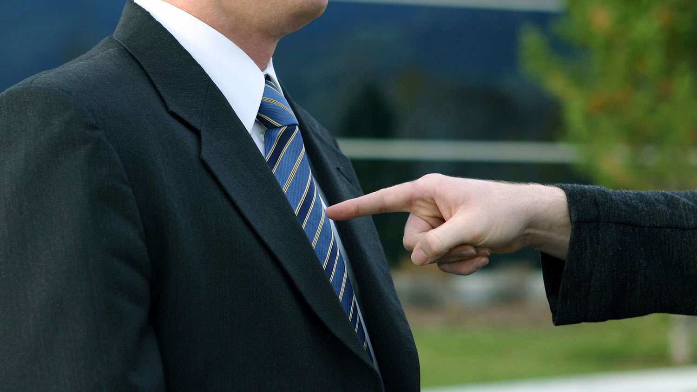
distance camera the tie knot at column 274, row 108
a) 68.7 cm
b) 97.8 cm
b
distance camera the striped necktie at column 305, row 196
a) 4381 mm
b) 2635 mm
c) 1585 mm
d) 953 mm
d
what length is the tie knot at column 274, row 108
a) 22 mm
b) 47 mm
b
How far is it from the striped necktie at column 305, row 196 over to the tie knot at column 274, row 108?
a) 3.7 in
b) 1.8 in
a
